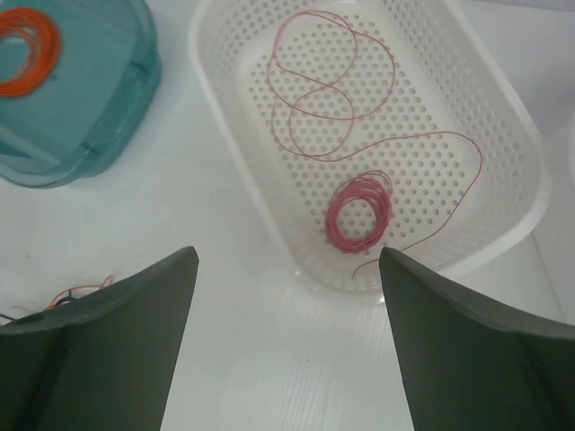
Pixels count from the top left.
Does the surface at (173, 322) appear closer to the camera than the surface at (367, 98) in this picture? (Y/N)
Y

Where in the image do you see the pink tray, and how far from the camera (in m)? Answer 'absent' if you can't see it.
absent

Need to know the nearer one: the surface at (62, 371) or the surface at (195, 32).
The surface at (62, 371)

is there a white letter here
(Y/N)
N

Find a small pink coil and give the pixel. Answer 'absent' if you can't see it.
(359, 215)

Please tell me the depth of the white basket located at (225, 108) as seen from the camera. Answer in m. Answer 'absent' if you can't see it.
0.350 meters

